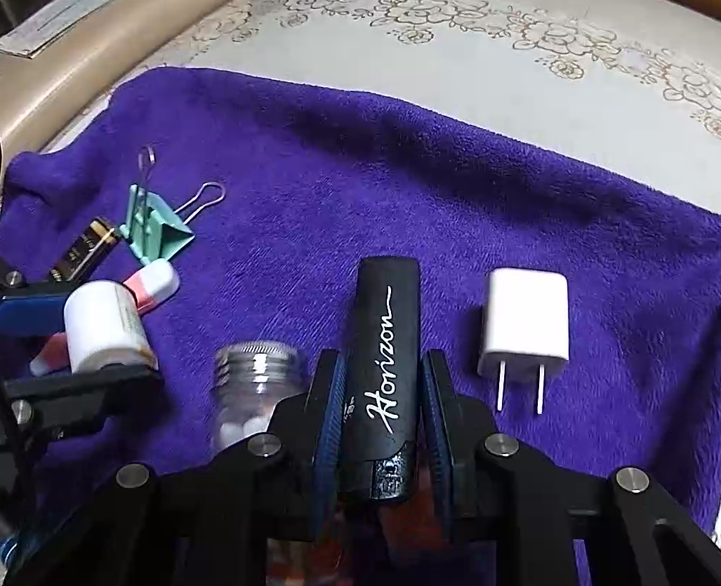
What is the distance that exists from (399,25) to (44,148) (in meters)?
0.314

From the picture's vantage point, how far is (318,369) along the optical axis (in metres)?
0.111

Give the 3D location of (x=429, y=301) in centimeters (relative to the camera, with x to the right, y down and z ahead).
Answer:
(2.5, 0.3, 15.7)

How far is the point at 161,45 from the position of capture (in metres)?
0.339

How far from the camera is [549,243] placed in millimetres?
156

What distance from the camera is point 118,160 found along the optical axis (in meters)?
0.217

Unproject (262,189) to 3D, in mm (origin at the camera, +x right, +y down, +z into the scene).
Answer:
(-47, -49, 199)

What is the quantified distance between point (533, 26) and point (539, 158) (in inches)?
7.99

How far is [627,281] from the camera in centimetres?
13.9

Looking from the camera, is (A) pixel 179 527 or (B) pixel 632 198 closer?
(A) pixel 179 527

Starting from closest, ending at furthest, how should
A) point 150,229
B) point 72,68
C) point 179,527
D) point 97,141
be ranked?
1. point 179,527
2. point 150,229
3. point 97,141
4. point 72,68

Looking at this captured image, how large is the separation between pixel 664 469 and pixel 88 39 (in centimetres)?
49.1

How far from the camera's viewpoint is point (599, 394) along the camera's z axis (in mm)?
129

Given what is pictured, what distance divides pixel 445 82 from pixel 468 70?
21 millimetres

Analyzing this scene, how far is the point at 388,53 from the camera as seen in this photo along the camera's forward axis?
26.1cm

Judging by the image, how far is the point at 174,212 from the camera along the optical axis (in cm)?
18.8

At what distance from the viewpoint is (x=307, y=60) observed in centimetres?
27.1

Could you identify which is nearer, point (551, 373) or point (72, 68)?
point (551, 373)

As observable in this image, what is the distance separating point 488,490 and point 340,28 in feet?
1.074

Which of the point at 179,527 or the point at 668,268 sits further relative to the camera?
the point at 668,268

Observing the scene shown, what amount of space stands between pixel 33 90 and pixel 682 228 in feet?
1.490

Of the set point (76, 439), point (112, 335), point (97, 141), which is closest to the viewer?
point (112, 335)

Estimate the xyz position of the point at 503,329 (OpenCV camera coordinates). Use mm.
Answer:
(42, 11, 122)
